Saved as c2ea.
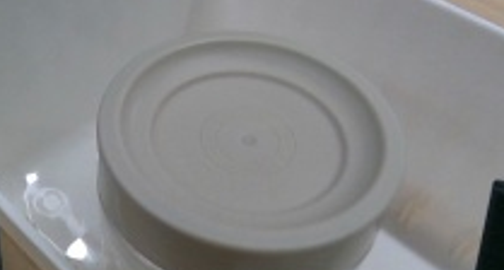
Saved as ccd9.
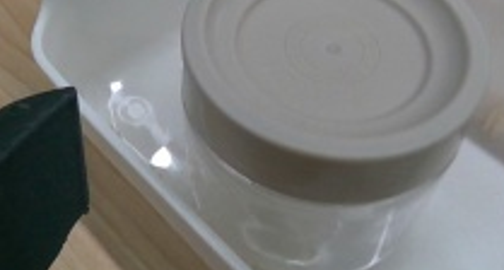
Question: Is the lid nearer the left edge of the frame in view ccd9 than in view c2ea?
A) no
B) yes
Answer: A

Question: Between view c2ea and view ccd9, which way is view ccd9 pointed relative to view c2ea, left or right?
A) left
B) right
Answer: A

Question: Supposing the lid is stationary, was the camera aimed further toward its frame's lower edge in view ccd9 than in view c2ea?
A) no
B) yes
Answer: B

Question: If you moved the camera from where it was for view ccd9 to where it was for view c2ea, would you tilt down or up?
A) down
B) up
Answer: B

